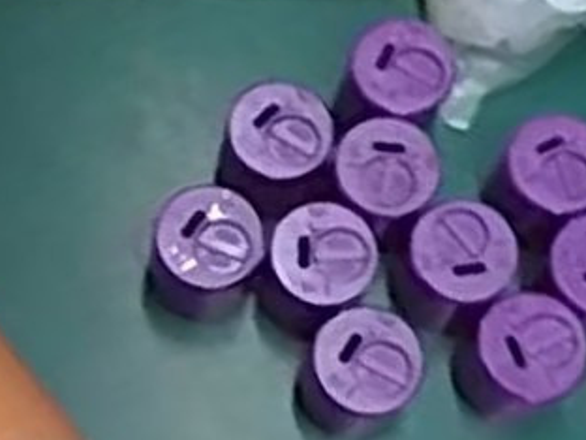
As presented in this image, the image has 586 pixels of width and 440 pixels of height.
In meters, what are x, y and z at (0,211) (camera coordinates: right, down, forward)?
(-0.084, -0.002, 0.421)

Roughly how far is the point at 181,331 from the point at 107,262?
29 mm

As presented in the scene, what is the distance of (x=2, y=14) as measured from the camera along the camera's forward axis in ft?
1.42

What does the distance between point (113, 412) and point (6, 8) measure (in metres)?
0.12

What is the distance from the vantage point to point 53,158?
0.43 metres

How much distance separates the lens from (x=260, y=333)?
0.41m

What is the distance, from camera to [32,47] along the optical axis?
43.0 cm

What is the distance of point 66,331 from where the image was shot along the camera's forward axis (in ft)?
1.35

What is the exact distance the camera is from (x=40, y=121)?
1.404ft

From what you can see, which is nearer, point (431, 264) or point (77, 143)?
point (431, 264)

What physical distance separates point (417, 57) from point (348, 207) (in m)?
0.05

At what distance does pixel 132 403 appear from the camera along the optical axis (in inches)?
15.90

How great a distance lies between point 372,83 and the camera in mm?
405

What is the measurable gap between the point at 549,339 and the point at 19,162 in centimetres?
15.8

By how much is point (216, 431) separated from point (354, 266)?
6.0 centimetres

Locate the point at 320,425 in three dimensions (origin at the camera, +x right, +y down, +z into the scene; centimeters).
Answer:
(0.7, 5.6, 40.4)

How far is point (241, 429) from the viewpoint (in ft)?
1.31

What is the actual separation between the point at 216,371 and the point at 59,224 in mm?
62

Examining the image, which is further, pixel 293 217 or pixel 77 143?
pixel 77 143

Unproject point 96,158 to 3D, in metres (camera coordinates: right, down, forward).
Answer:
(-0.057, -0.018, 0.426)
